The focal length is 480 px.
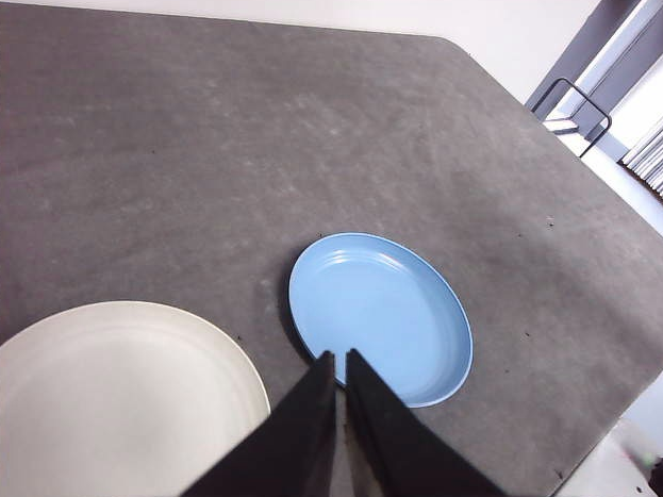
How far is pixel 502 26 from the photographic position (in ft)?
4.109

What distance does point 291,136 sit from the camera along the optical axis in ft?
2.143

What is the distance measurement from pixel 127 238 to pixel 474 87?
815 mm

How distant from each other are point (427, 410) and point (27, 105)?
507mm

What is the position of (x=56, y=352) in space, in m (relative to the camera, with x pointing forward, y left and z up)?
(0.357, 0.199, -0.076)

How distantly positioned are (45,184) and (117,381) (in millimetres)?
210

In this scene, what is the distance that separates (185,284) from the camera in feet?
1.448

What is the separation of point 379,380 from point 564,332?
58.2cm

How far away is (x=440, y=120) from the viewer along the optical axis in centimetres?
85.6

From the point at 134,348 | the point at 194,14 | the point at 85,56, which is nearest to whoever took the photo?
the point at 134,348

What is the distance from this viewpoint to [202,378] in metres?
0.389

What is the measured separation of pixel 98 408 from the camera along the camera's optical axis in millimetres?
348

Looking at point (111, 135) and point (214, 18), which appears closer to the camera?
point (111, 135)

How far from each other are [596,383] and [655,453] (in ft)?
0.292

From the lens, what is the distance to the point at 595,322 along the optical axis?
0.641 metres

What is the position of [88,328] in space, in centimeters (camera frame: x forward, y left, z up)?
(37.2, 18.4, -6.1)

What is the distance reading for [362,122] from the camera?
749mm

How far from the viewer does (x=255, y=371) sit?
1.289 feet

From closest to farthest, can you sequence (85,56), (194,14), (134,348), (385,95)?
(134,348) < (85,56) < (194,14) < (385,95)

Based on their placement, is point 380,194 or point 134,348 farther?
point 380,194

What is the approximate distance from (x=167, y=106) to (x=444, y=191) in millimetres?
394

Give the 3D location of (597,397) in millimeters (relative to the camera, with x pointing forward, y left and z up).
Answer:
(549, -304, -170)
